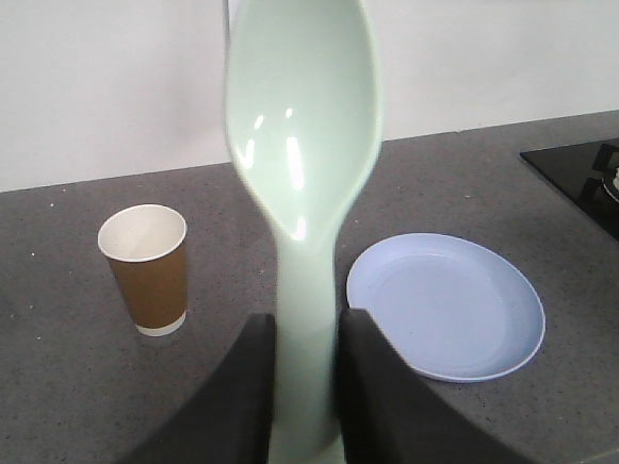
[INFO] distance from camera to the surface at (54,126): 756 mm
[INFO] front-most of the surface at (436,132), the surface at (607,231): the surface at (607,231)
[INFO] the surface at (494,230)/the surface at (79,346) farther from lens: the surface at (494,230)
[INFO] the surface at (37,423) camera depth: 512 mm
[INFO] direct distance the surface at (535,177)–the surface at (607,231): 147 mm
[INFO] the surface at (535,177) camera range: 852 mm
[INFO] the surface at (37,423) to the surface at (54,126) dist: 427 mm
